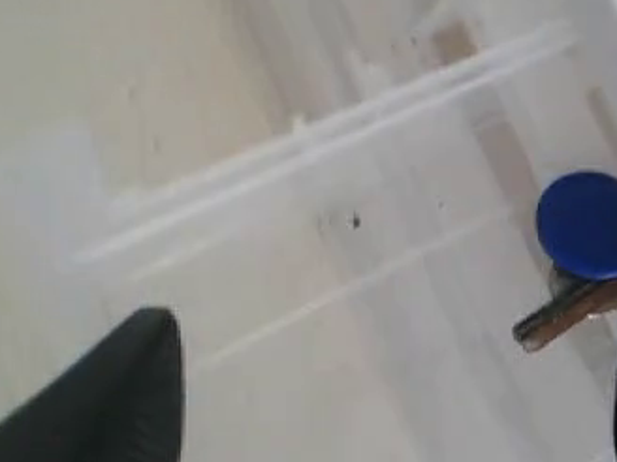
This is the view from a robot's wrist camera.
(1) I want to know the distance between the gripper fingertips and the open drawer at 326,138. [m] Leave out the unit.
Solution: 0.298
